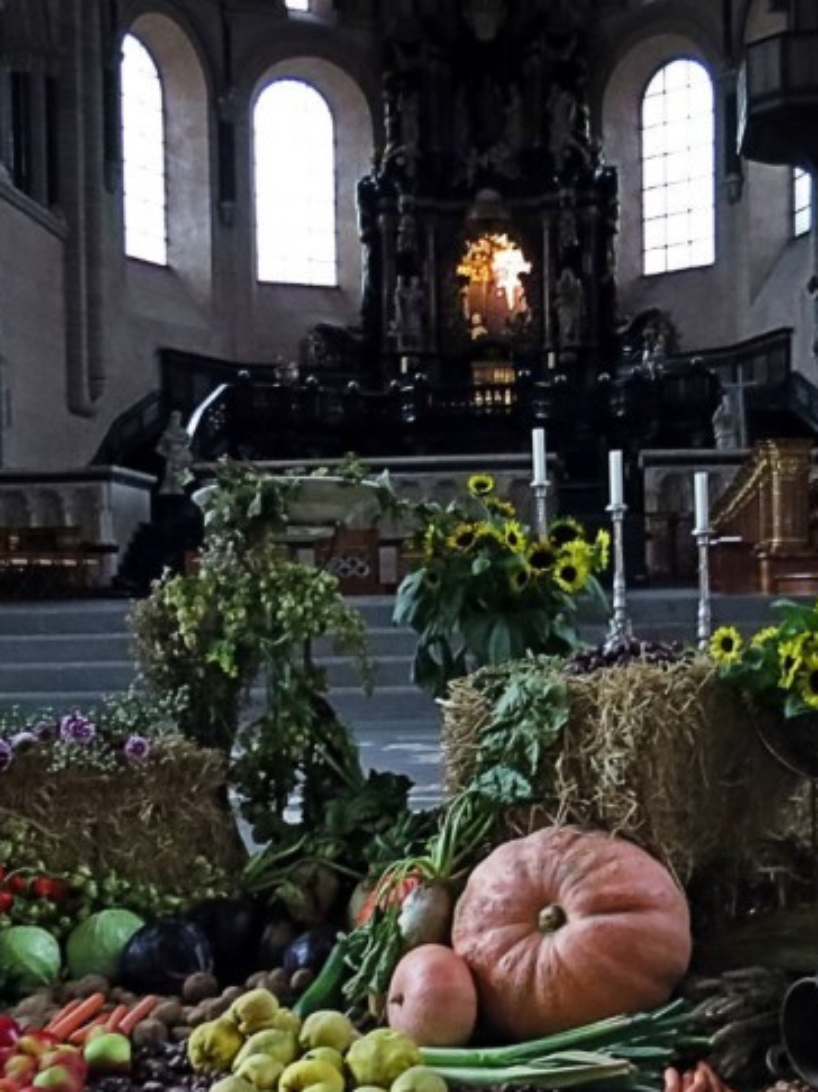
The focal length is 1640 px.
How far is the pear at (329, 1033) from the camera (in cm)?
338.6
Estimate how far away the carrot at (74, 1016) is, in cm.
375.8
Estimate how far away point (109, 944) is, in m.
4.223
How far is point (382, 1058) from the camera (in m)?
3.207
